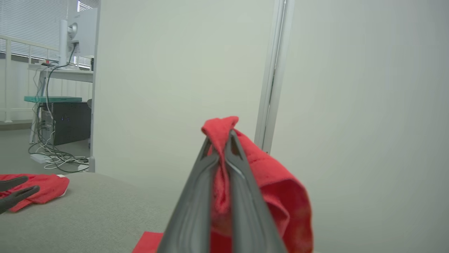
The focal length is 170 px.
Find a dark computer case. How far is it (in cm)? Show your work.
Location: (71, 125)
Endpoints: (66, 102), (66, 143)
Size in pixels = 143 − 102 = 41 px
Actual size ≈ 44.7 cm
Depth = focal length × actual size / size in pixels = 170 × 44.7 / 41 = 185.3 cm
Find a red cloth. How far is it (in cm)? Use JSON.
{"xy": [52, 183], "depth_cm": 43.6}
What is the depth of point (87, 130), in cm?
205.3
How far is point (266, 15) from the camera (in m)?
0.631
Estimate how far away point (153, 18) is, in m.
0.817
